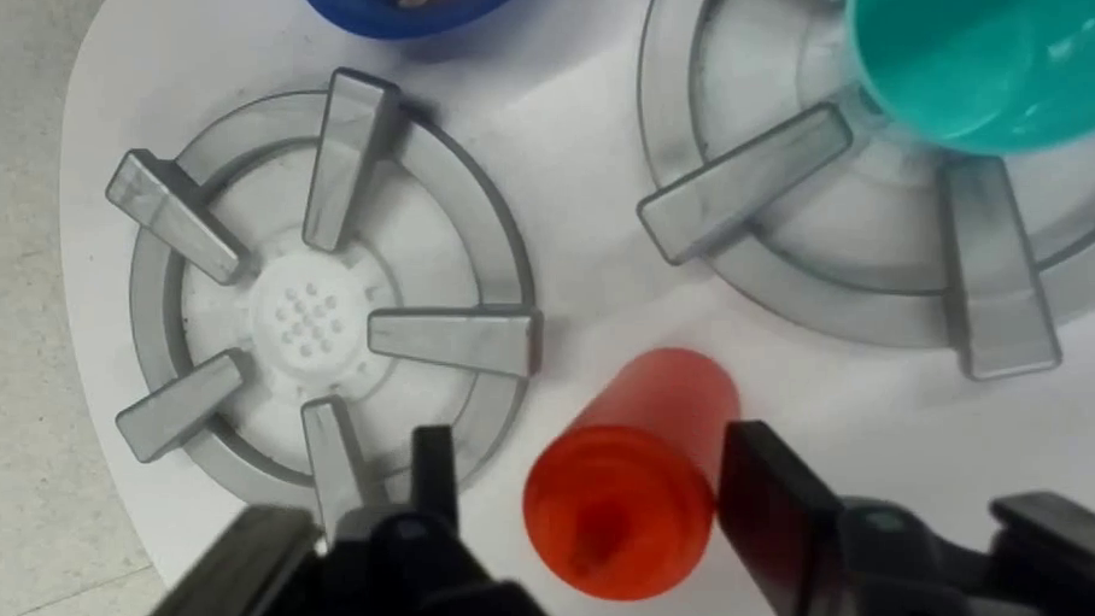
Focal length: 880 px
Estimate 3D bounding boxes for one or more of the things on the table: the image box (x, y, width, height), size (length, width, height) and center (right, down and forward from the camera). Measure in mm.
- gray toy stove burner: [107, 70, 434, 464]; [131, 119, 25]; [-68, -1, 257] mm

